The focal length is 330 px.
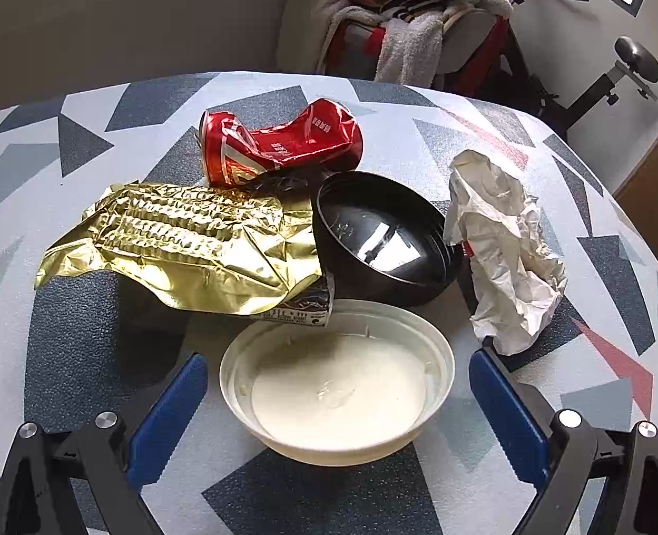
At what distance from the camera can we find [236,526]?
0.341ft

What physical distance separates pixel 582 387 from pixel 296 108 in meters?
0.342

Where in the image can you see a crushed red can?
(281, 143)

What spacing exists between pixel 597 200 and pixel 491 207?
328 millimetres

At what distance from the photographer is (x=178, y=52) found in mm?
757

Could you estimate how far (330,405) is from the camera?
0.121 metres

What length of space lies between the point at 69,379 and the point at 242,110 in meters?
0.260

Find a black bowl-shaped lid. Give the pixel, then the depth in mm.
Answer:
(386, 240), 192 mm

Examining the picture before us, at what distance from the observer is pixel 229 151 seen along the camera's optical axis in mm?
160

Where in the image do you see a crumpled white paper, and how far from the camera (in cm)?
(507, 245), 15.4 cm

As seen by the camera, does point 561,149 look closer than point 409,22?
Yes

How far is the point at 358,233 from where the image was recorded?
190 millimetres

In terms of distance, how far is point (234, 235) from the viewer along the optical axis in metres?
0.131

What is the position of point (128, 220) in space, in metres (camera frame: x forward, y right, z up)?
(0.129, -0.094, 0.021)

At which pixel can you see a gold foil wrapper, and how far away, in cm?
[186,243], 12.5 cm

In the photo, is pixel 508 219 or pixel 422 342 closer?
pixel 422 342

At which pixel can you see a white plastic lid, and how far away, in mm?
(339,385), 128 mm

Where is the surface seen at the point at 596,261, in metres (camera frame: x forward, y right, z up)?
(0.247, 0.271, 0.004)

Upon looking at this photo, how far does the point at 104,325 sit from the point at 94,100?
0.284 meters

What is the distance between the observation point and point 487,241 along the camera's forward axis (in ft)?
0.502

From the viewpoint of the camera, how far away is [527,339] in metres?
0.145

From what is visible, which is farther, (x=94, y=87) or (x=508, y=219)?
(x=94, y=87)
